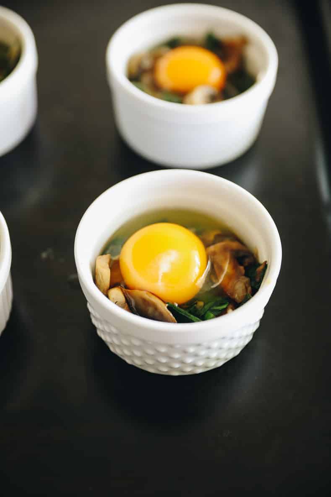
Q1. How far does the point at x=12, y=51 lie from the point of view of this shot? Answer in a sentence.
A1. The estimated depth of the point at x=12, y=51 from the camera is 50.6 centimeters.

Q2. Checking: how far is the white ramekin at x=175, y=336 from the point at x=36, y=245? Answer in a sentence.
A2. The actual distance between the white ramekin at x=175, y=336 and the point at x=36, y=245 is close to 12.8 centimeters.

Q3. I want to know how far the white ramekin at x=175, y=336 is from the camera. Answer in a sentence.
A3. Looking through the camera, the white ramekin at x=175, y=336 is about 36.4 centimeters away.

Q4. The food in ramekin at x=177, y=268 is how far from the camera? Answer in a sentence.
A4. Seen from the camera, the food in ramekin at x=177, y=268 lies at a depth of 40.5 centimeters.

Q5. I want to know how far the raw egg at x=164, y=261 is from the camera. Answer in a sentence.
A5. In this image, the depth of the raw egg at x=164, y=261 is roughly 40.4 centimeters.

